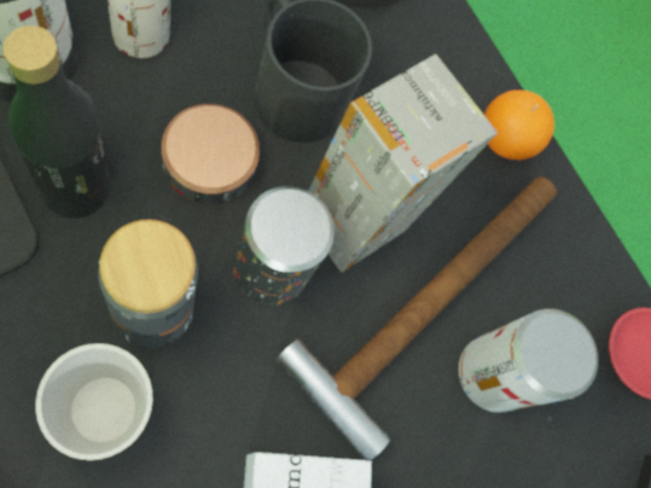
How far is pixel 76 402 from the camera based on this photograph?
0.606 meters

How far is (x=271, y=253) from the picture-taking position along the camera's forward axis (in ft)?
1.800

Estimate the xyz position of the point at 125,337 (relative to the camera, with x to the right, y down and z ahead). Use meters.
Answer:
(-0.163, 0.076, 0.617)

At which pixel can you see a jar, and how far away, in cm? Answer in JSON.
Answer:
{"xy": [149, 282], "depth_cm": 49.9}

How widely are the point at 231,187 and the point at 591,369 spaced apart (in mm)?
319

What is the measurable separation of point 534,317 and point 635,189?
1.401m

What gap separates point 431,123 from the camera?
495mm

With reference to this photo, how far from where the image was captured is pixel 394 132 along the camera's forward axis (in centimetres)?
48.8

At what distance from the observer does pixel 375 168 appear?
20.13 inches

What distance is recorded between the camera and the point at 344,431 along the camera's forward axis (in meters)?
0.625

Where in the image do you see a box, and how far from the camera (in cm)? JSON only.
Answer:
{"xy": [396, 157], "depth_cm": 48.3}

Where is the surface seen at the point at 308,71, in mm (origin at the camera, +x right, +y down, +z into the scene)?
(-17, -167, 731)

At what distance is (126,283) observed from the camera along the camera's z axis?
19.54 inches

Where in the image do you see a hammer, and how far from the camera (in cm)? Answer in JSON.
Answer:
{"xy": [405, 326], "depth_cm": 65.4}

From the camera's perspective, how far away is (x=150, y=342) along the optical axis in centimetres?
60.0
